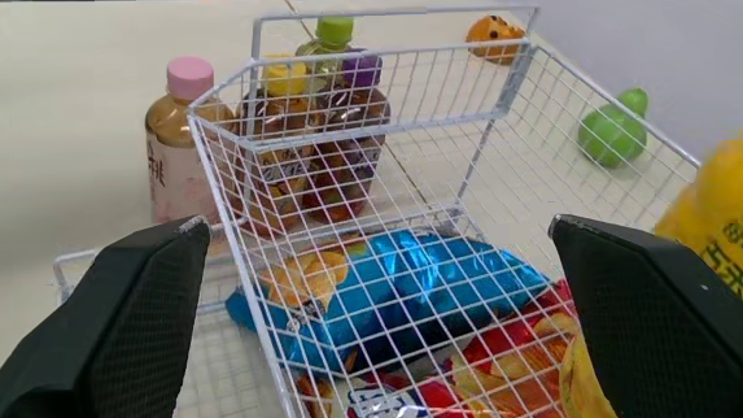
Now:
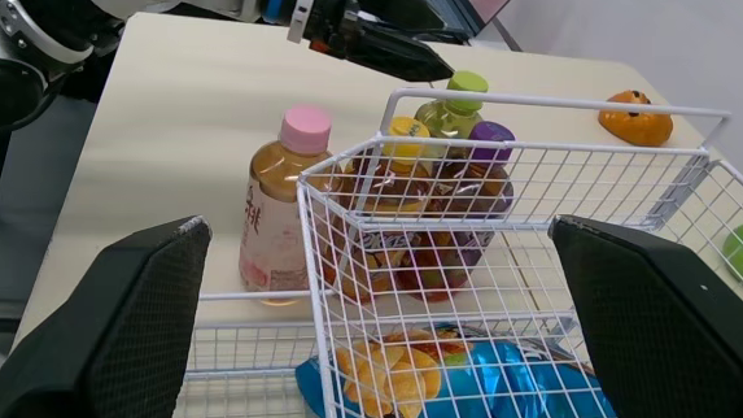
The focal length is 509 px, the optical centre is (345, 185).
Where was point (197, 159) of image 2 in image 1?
[91, 137]
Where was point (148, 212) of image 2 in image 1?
[50, 193]
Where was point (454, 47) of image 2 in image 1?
out of view
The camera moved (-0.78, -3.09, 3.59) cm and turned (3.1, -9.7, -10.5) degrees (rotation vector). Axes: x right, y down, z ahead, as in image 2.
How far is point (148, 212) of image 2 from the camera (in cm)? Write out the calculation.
Match in image 1: (50, 193)
Lens distortion: small
Without the rotation = (50, 193) rotated by (-3.1, 9.7, 10.5) degrees = (156, 177)
Shift in y = 177 − 212 = -35 px
Pixels from centre = 177 − 185 = -8 px
Depth = (focal length × move down − pixels from centre × move ahead) / shift = (509 × (-3.09) − (-8) × 3.59) / (-35) = (-1572.81 − (-28.72)) / (-35) = -1544.09 / (-35) = 44.1 cm
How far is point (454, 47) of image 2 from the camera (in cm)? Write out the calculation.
Match in image 1: out of view, so can't triangulate
Depth ≈ 78.9 cm
